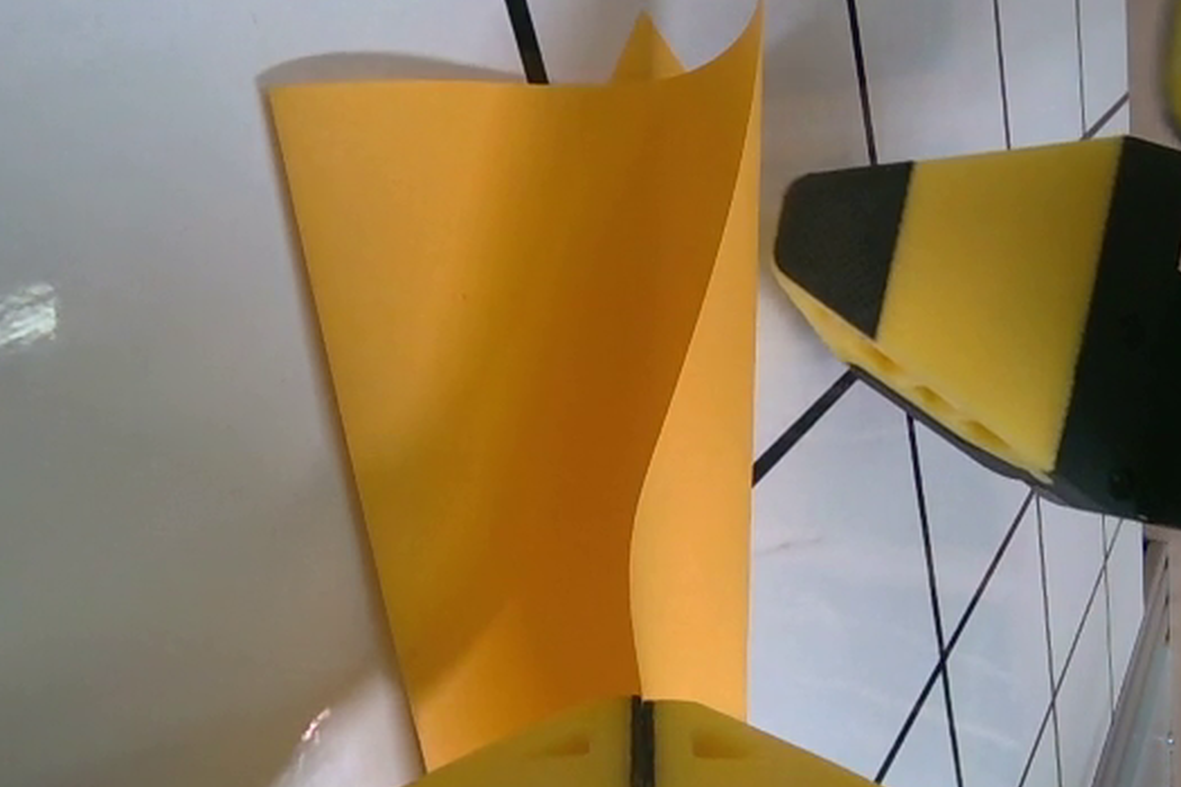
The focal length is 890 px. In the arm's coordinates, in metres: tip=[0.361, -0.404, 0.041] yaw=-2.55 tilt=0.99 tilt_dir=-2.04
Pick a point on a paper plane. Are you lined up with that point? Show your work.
Paper plane: at (525, 374)
Going straight down, the gripper lands at: (510, 705)
Offset right in the picture ≈ 0.005 m
Offset up in the picture ≈ 0.039 m
Picture right, in the arm's axes = (cos(yaw), sin(yaw)) = (cos(-2.55), sin(-2.55)) = (-0.830, -0.558)
Picture up, in the arm's axes = (-sin(yaw), cos(yaw)) = (0.558, -0.830)
Move = offset right × picture right + offset up × picture up = 0.005 × (-0.830, -0.558) + 0.039 × (0.558, -0.830) = (0.018, -0.035) m
Target = tip + move = (0.361, -0.404) + (0.018, -0.035) = (0.379, -0.439) m
Length of the move = √(0.018² + (-0.035)²) = 0.039 m
Lined up (within 0.02 m)? 0.039 ≥ 0.02, so no
